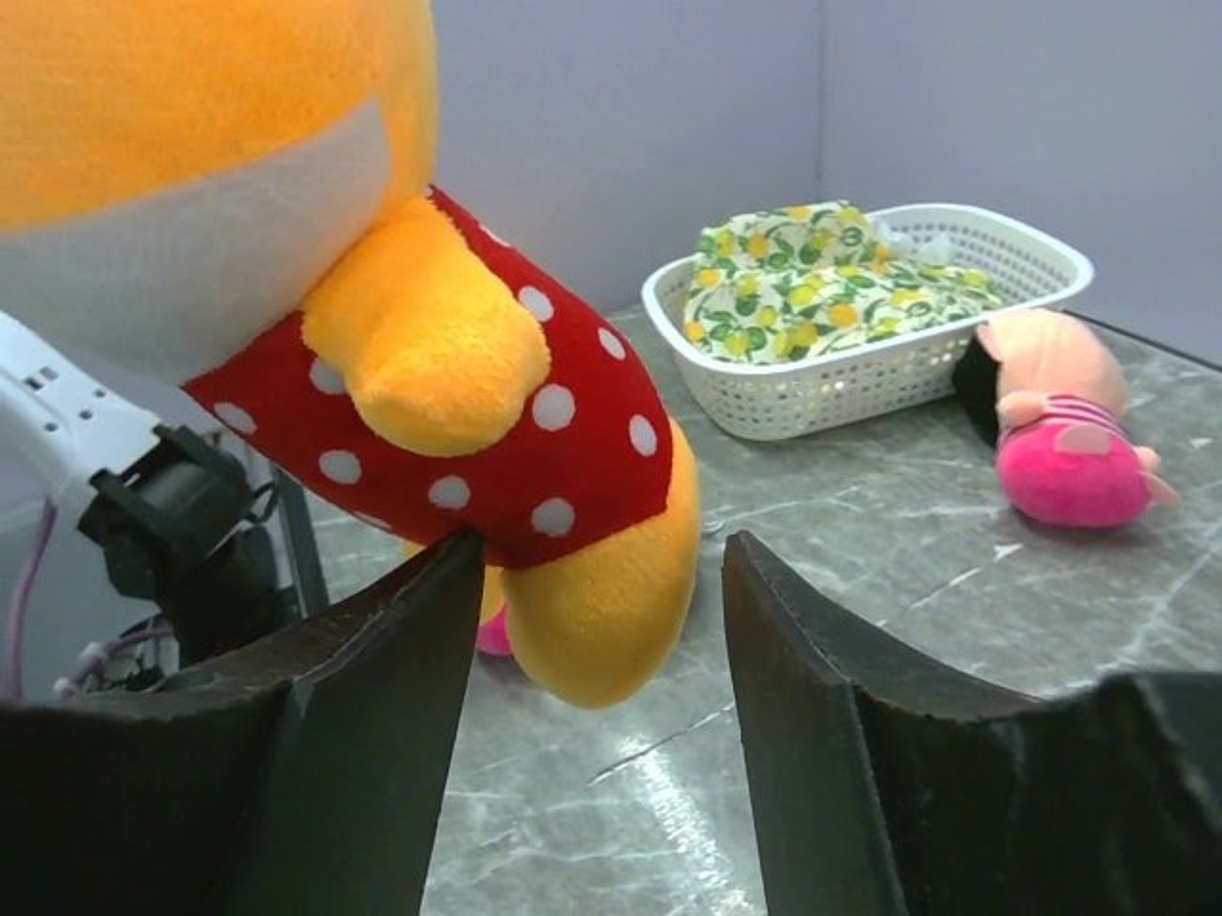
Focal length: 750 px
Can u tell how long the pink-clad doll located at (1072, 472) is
16.2 cm
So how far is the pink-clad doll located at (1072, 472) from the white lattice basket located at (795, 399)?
19.3 cm
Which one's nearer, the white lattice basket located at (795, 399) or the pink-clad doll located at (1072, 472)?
the pink-clad doll
